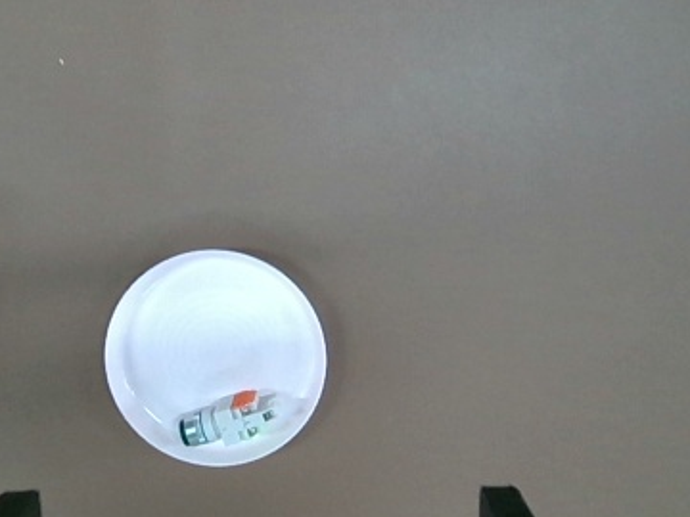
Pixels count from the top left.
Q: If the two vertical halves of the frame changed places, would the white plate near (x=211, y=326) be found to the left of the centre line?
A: No
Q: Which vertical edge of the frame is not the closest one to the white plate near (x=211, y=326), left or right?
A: Right
